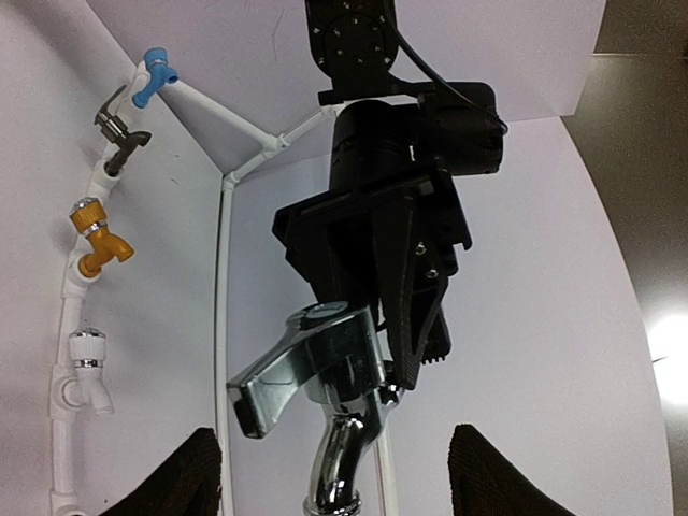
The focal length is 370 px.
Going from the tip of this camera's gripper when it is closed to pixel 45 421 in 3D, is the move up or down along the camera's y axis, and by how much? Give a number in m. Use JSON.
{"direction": "down", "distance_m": 0.136}

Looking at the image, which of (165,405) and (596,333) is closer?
(165,405)

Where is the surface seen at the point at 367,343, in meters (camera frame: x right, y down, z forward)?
(0.010, 0.028, 0.122)

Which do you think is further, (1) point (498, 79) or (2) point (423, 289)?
(1) point (498, 79)

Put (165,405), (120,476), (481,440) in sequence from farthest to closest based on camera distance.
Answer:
(165,405), (120,476), (481,440)

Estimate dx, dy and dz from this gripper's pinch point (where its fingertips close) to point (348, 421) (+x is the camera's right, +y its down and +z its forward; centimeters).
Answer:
(0.2, 0.4, 2.3)

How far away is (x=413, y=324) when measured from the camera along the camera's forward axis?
175 millimetres

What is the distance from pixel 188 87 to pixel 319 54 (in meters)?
0.572

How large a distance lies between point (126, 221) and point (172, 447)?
1.247ft

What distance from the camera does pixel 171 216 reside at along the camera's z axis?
665mm

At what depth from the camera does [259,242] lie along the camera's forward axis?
86.4cm

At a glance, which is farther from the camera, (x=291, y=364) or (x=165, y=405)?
(x=165, y=405)

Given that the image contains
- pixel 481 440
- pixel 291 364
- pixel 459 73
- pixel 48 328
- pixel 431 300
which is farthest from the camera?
pixel 459 73

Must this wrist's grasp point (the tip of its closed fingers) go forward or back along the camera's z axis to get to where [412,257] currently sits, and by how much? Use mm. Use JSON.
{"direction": "forward", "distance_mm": 69}

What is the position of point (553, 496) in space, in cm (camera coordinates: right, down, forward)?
(40.3, 44.1, 50.7)

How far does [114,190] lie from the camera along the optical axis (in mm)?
508

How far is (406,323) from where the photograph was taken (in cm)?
15.5

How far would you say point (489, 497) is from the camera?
0.066 meters

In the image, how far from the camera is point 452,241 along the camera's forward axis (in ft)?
0.650

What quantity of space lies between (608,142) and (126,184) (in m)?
1.126

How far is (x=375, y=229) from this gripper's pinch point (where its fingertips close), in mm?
100

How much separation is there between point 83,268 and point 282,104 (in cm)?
56.2

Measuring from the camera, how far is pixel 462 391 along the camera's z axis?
24.91 inches

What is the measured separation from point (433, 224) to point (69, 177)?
0.483 metres

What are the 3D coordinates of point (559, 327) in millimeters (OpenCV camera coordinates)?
(438, 134, 629)

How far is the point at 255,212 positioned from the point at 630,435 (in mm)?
987

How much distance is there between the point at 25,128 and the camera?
1.091 ft
